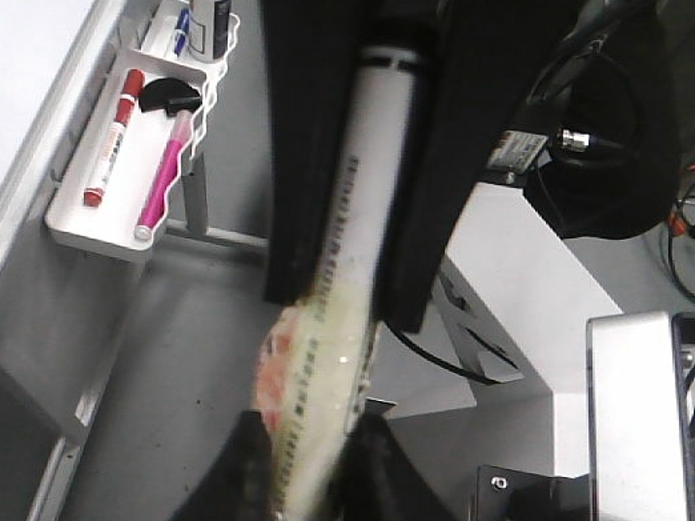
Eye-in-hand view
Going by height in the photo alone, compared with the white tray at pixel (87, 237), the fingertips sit lower.
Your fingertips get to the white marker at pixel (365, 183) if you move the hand 0.01 m to the right, 0.05 m up and 0.01 m forward.
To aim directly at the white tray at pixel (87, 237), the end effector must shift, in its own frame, down.
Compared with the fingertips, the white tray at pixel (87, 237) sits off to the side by 0.17 m to the left.
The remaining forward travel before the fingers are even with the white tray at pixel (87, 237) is 0.39 m.
